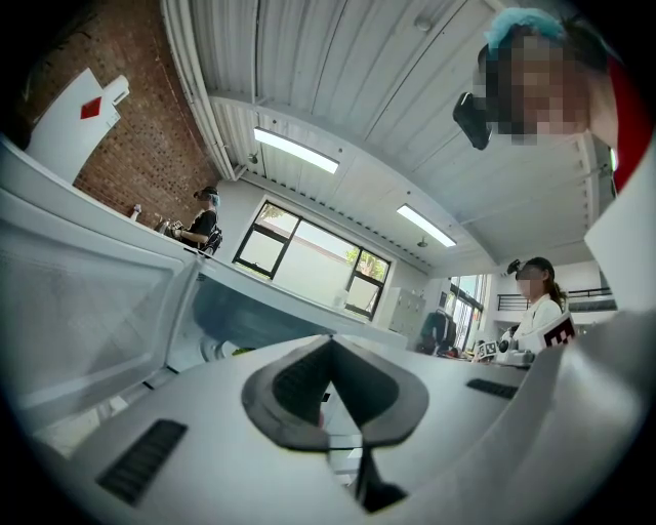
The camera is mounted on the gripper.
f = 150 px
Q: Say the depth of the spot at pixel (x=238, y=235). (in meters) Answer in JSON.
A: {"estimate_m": 2.620}
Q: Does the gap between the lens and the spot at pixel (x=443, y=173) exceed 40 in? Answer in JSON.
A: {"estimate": true}
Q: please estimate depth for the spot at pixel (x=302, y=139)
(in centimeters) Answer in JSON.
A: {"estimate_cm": 171.3}
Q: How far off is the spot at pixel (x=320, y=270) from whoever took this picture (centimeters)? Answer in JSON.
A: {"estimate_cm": 309.0}
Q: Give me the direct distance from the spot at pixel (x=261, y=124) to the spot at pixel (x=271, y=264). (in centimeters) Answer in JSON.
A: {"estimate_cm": 230.4}
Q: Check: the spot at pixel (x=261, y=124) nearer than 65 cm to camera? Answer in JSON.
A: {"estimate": false}
